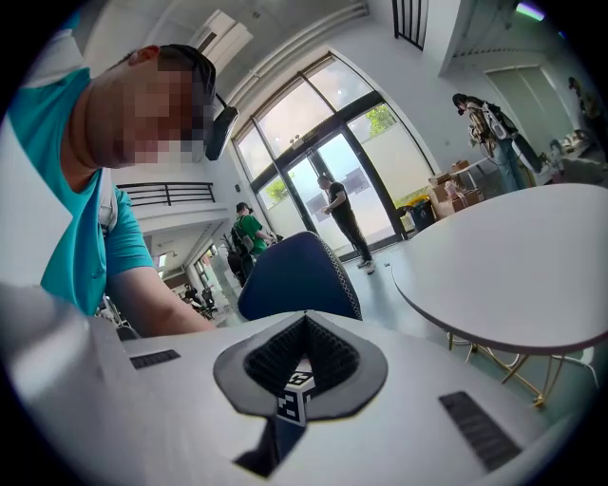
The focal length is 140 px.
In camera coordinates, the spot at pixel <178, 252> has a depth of 3.96 m.
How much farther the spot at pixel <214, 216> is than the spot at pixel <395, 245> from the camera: 0.93 m.
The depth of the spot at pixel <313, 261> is 0.36 m.
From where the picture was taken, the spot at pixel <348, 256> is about 2.74 m away.
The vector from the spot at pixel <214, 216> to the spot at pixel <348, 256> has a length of 3.25 m.
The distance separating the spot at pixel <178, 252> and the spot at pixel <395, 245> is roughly 6.19 m.
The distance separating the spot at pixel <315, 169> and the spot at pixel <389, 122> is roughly 1.61 m.
